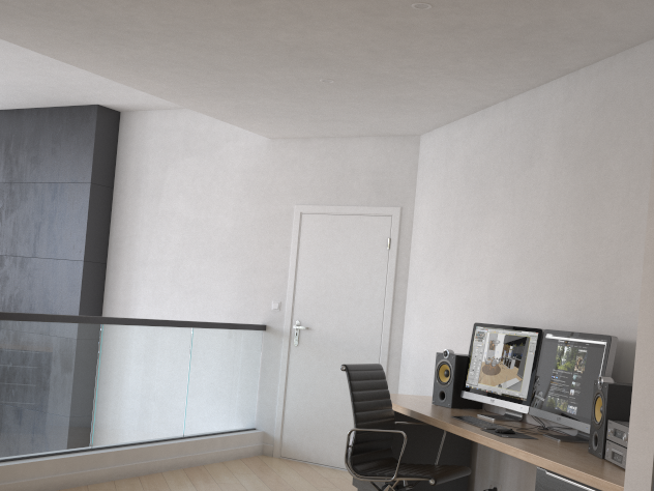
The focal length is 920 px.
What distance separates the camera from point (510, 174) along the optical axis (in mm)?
5767

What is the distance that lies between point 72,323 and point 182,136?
10.0 feet

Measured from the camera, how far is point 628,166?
459cm

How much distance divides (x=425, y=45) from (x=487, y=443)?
2059mm

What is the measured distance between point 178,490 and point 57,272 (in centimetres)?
339

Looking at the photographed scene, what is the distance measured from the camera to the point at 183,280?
326 inches

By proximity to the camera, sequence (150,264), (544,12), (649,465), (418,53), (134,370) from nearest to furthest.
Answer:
(649,465) < (544,12) < (418,53) < (134,370) < (150,264)

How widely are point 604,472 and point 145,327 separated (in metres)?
3.70

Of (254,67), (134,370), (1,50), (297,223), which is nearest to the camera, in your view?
(254,67)

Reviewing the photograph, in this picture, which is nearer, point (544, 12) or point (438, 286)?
point (544, 12)

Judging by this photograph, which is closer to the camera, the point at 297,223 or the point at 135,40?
the point at 135,40

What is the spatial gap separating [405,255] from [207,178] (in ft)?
6.81

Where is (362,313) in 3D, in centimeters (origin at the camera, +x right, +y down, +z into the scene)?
(28, 55, 738)

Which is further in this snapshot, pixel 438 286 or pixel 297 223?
pixel 297 223

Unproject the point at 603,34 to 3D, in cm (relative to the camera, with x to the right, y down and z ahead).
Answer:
(131, -99, 451)

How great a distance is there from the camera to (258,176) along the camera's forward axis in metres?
8.00

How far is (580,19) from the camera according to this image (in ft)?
14.1

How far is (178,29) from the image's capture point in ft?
16.1

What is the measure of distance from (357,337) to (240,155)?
77.5 inches

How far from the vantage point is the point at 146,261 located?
8512mm

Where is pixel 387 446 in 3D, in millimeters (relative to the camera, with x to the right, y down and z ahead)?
(351, 1172, 5322)

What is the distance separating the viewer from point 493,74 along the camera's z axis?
535 cm

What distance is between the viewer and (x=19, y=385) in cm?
543
